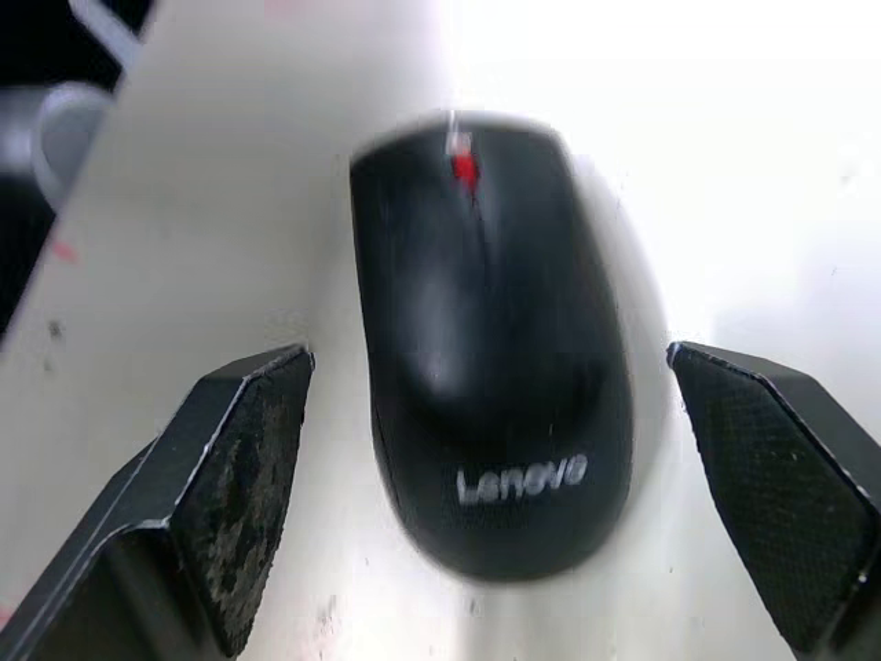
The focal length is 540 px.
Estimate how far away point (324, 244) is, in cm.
14.9
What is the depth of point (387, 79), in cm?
17.0
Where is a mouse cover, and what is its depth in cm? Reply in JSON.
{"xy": [487, 344], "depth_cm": 10.6}
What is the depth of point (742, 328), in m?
0.136
